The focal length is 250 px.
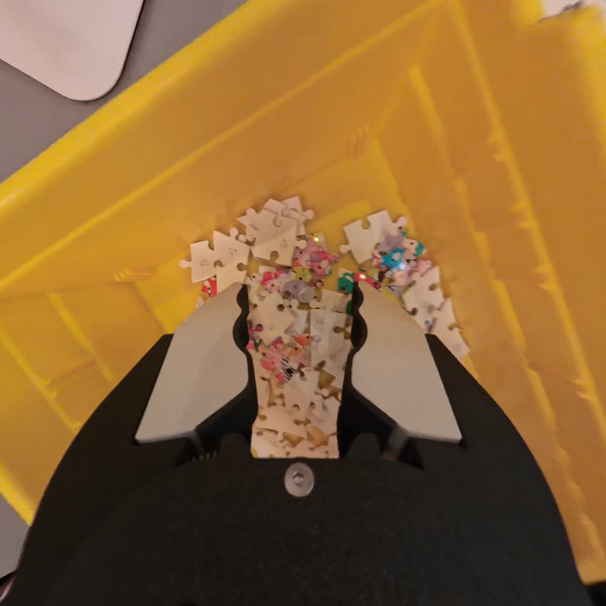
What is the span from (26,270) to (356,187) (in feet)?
0.53

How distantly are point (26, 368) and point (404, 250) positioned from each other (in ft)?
0.63

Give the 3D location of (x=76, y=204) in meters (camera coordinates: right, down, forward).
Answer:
(-0.072, -0.031, 0.081)

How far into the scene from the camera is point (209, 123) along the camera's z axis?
75 millimetres

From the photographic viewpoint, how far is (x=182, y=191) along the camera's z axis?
0.10m

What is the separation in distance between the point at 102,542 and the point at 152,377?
0.127 ft

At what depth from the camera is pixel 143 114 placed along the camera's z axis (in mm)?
62

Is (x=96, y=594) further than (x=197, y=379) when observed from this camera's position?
No

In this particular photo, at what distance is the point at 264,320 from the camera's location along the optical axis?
0.17m

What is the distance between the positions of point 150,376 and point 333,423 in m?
0.14

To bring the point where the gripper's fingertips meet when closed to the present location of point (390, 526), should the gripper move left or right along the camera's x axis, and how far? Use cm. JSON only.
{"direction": "right", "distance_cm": 1.6}

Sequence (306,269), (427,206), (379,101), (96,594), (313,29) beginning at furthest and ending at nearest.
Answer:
(306,269)
(427,206)
(379,101)
(313,29)
(96,594)

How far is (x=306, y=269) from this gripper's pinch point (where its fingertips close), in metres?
0.02

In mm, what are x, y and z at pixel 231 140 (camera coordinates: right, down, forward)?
(-24, -56, 87)

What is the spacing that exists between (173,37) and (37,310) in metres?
0.17

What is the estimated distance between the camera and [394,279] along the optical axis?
15.6cm

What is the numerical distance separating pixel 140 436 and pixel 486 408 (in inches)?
3.40

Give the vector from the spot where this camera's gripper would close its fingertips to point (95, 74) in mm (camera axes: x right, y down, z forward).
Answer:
(-120, -124, 5)

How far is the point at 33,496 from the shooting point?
9.6 cm

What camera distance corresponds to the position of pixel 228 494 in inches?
1.85

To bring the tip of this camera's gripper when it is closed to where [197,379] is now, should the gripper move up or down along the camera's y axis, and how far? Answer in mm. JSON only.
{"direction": "down", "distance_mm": 32}

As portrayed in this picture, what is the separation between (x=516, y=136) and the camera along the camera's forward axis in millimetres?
74

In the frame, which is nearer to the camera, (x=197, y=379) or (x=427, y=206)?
(x=197, y=379)

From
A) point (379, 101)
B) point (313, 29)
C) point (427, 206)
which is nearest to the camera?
point (313, 29)

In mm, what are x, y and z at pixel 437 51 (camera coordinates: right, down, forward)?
(44, -82, 83)

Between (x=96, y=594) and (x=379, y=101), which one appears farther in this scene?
(x=379, y=101)

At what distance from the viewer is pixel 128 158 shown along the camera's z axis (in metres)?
0.07
